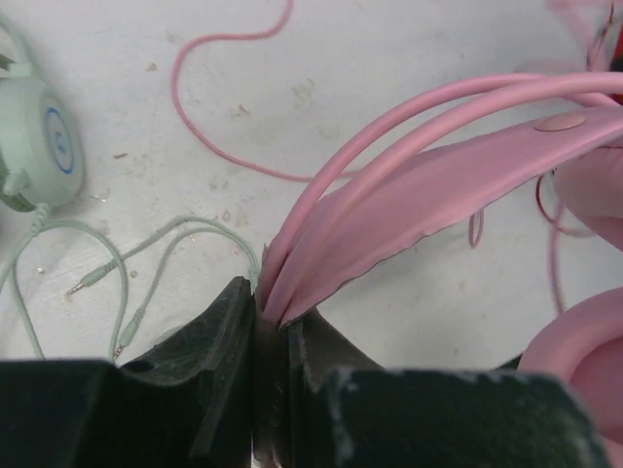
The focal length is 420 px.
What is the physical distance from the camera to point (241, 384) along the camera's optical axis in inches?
3.61

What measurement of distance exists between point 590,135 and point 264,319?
0.318ft

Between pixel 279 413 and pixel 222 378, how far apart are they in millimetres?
37

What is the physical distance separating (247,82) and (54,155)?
0.660 feet

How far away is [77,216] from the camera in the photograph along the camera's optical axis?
36.5 centimetres

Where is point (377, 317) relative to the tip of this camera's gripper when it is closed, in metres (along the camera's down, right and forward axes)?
(0.067, 0.081, 0.288)

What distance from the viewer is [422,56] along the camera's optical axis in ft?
1.594

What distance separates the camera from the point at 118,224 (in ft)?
1.228

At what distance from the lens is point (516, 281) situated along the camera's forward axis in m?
0.489

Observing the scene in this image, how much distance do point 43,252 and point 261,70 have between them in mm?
270

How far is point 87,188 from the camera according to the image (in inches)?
14.57

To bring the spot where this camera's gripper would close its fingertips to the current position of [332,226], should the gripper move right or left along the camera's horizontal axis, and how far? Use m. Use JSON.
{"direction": "right", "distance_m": 0.020}

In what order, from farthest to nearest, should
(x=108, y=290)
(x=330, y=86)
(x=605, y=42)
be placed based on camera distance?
(x=605, y=42) > (x=330, y=86) > (x=108, y=290)

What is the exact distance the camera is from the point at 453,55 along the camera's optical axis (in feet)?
1.634

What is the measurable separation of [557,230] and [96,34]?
1.776 ft

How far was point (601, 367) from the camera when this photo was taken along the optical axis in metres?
0.199

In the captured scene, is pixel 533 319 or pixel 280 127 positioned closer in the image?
pixel 280 127

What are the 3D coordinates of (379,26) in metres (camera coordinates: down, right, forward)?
(-0.230, 0.074, 0.474)

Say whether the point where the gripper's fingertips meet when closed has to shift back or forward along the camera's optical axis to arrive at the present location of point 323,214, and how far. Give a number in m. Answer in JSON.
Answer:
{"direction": "back", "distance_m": 0.036}

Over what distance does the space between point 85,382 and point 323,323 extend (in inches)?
2.82

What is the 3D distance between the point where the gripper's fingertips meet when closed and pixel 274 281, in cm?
3.9

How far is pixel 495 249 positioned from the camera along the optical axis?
486 millimetres

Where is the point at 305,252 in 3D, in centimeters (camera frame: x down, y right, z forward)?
(0.5, -0.2, 10.8)

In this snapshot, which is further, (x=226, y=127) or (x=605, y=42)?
(x=605, y=42)

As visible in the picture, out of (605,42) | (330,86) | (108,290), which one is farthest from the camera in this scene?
(605,42)

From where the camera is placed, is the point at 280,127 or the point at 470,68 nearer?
the point at 280,127

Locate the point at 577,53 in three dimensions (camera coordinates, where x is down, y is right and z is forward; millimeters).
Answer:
(-228, 335, 552)
